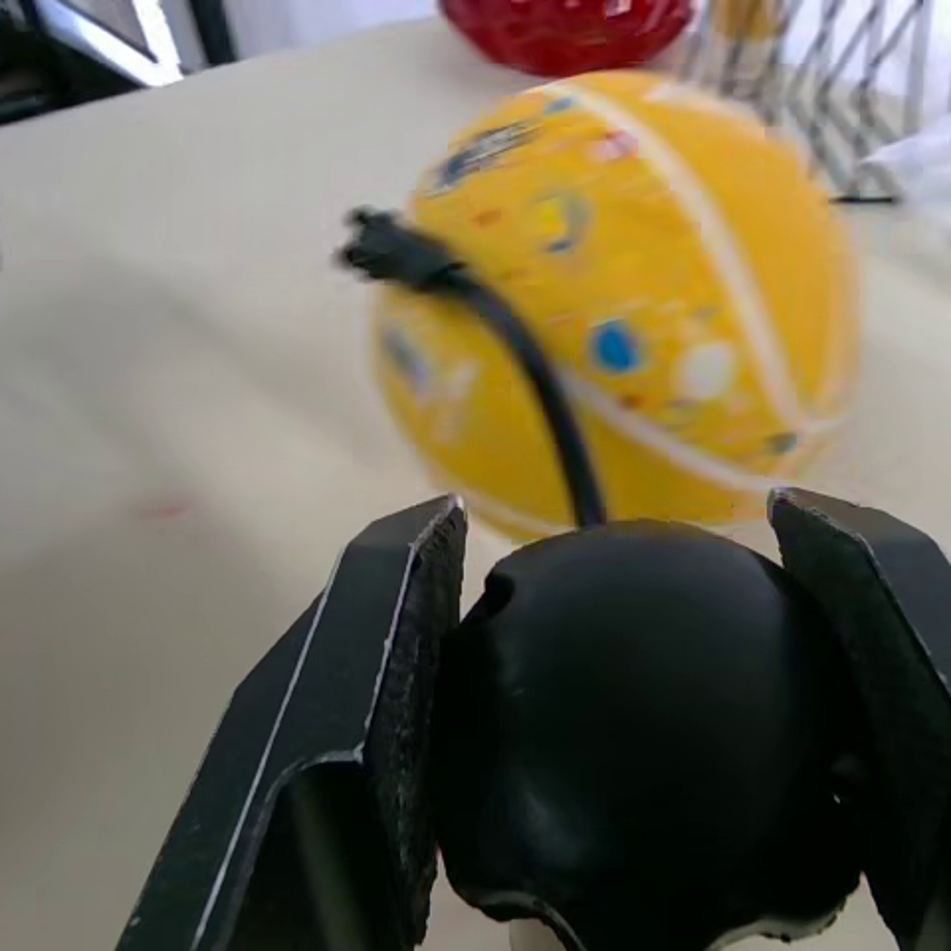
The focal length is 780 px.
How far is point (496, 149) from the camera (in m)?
0.241
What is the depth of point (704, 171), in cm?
22.7
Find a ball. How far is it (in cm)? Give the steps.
Location: (518, 40)
Edges: (466, 37), (676, 37)
Span in pixels = 676 − 466 = 210 px
Actual span ≈ 19.3 cm
Distance = focal length × actual span / span in pixels = 780 × 19.3 / 210 = 71.7 cm
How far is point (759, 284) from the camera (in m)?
0.224
